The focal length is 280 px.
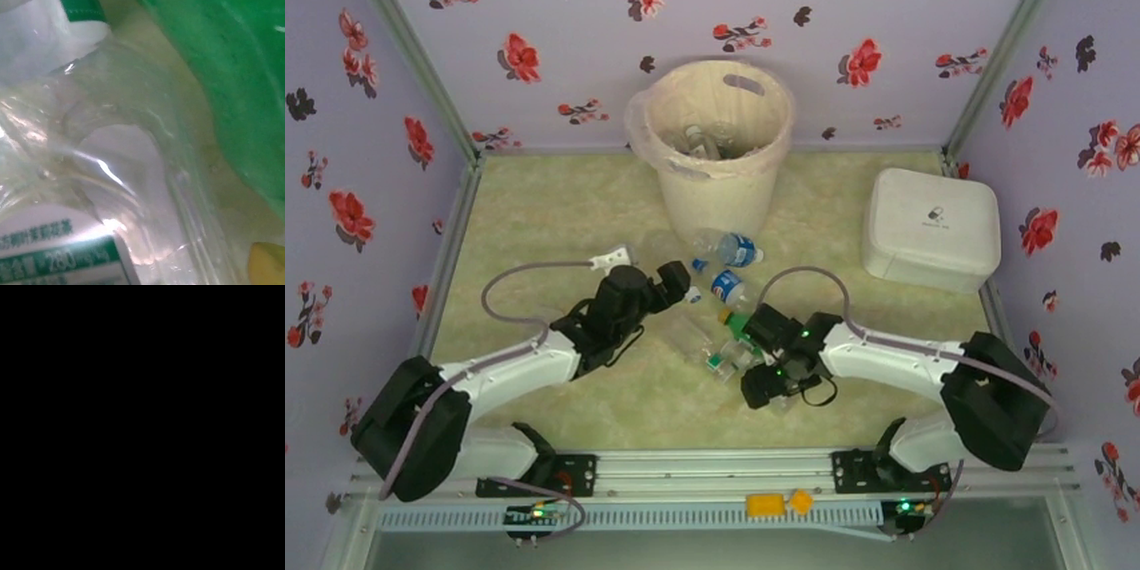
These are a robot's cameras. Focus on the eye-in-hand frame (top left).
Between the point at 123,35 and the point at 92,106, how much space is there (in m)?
0.024

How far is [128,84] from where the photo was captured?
0.295 ft

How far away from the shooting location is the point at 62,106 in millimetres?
90

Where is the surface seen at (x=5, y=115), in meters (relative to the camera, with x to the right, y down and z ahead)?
(-0.045, -0.009, 0.091)

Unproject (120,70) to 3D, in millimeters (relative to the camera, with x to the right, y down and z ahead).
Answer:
(-7, -23, 90)

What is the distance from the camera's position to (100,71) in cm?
8.9

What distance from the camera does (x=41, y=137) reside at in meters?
0.090

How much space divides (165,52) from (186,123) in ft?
0.078

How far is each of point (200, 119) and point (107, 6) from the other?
1.80 inches

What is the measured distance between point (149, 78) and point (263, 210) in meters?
0.062

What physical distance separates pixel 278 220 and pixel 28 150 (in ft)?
0.300

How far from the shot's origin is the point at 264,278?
0.080 metres

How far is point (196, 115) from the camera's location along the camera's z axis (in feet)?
0.305

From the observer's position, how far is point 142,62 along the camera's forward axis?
0.090 metres

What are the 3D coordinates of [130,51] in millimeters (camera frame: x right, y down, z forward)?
(-4, -29, 89)

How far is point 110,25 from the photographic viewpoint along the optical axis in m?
0.087

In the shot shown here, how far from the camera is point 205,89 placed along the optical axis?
90 millimetres

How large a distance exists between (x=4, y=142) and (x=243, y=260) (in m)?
0.099
